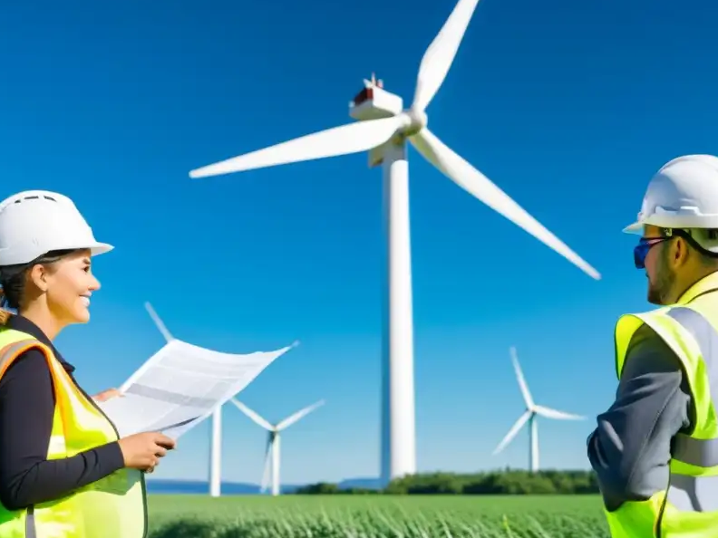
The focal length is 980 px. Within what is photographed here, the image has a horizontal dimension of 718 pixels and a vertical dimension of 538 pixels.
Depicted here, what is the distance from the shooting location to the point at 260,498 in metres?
16.8

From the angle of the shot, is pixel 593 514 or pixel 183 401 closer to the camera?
pixel 183 401

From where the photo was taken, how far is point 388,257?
29.3 metres

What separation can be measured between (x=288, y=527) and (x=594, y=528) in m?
3.58

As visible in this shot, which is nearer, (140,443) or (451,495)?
(140,443)

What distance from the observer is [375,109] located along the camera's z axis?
30.3 m

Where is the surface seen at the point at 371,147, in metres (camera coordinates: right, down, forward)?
(0.35, -3.47, 27.89)

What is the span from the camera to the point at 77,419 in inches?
133

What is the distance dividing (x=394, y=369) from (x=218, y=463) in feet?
41.2

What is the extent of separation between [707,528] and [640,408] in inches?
16.0

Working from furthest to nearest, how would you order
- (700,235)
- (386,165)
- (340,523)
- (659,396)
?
(386,165) > (340,523) > (700,235) > (659,396)

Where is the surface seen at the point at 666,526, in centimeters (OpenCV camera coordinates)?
(87, 73, 274)

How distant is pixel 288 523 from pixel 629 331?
7.42 meters

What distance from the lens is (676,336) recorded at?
2744mm

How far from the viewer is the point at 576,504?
9.34 metres

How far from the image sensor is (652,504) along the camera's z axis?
275 centimetres

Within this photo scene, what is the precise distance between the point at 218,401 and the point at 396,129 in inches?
1016

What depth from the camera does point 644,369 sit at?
2.75 m

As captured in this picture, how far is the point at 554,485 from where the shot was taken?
14577mm

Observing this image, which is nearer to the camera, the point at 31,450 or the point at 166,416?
the point at 31,450

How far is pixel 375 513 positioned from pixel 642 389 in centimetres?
695

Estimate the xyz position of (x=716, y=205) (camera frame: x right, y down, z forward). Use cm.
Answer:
(116, -21, 315)

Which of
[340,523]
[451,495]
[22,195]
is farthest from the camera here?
[451,495]
